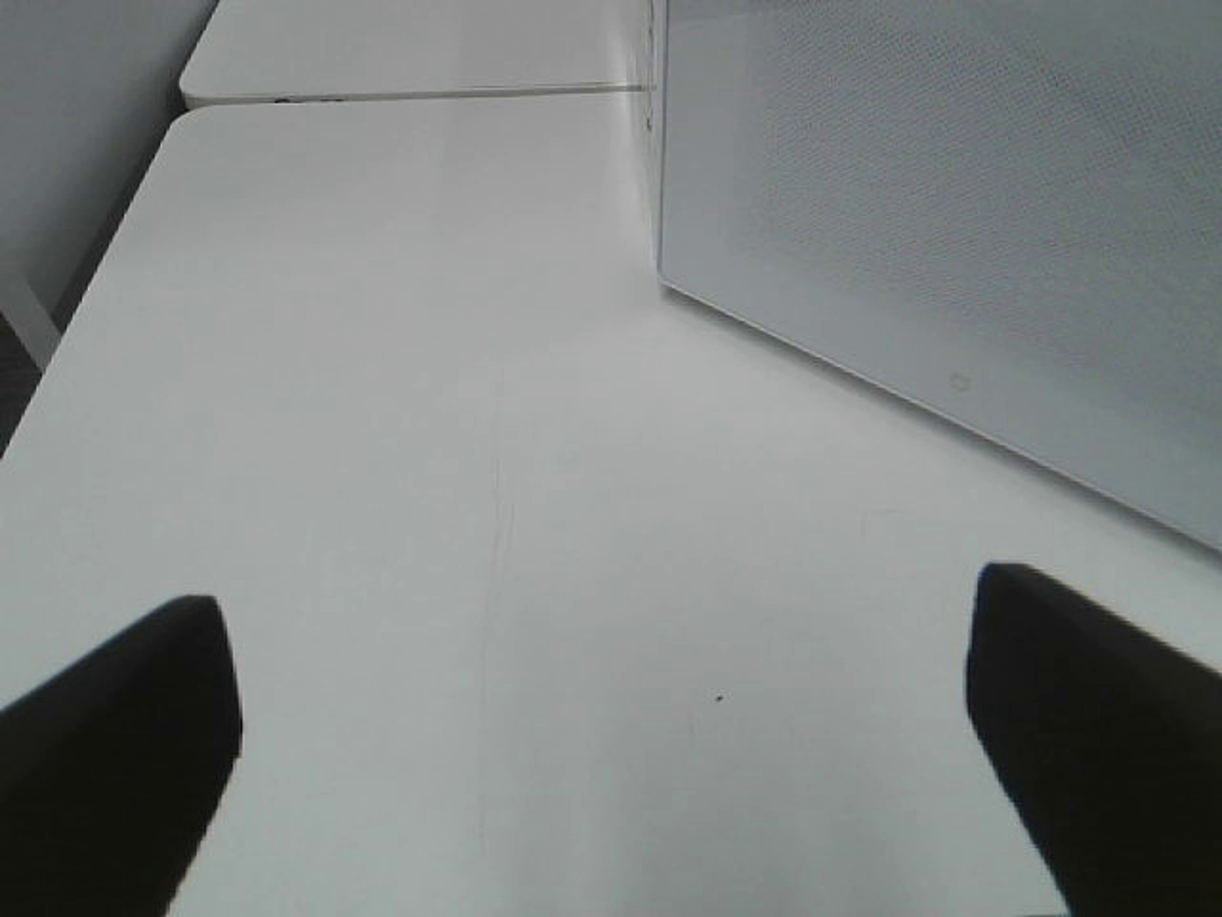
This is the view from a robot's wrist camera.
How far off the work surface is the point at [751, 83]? 15.1cm
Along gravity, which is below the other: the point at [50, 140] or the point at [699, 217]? the point at [50, 140]
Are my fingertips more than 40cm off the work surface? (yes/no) no
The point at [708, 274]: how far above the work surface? 3.9cm
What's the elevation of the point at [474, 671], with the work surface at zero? 0.0cm
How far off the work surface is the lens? 34.9cm
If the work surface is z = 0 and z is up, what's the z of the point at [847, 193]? 12.9cm
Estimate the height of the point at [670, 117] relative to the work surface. 11.1cm
